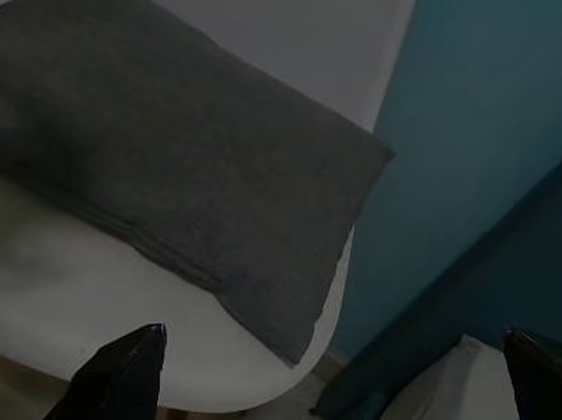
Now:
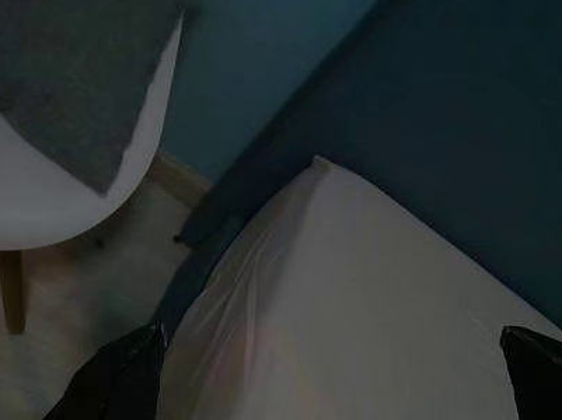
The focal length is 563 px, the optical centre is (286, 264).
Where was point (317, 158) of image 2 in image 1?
[466, 338]
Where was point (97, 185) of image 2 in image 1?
[291, 357]
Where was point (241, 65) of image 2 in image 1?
[389, 252]
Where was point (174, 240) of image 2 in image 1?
[310, 412]
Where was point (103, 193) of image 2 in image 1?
[294, 365]
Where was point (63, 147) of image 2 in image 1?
[268, 323]
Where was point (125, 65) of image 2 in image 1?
[323, 256]
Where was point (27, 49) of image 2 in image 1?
[250, 244]
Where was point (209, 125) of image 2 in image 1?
[354, 304]
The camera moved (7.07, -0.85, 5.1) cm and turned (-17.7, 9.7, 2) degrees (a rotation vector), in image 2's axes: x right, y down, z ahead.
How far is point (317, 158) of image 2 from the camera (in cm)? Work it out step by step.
In image 1: (466, 338)
Lens distortion: small
Corrected for the turn = (466, 338) rotated by (17.7, -9.7, -2) degrees = (365, 158)
Parallax in x = 365 - 317 = 48 px
Pixels from centre = 365 - 286 = 79 px
Depth = (focal length * move right - pixels from centre * move ahead) / parallax = (563 * 7.07 - 79 * 5.1) / 48 = (3980.41 - 402.9) / 48 = 3577.51 / 48 = 74.5 cm
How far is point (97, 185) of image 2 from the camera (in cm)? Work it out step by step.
In image 1: (291, 357)
Lens distortion: small
Corrected for the turn = (291, 357) rotated by (17.7, -9.7, -2) degrees = (194, 183)
Parallax in x = 194 - 97 = 97 px
Pixels from centre = 194 - 286 = -92 px
Depth = (focal length * move right - pixels from centre * move ahead) / parallax = (563 * 7.07 - (-92) * 5.1) / 97 = (3980.41 - (-469.2)) / 97 = 4449.61 / 97 = 45.9 cm
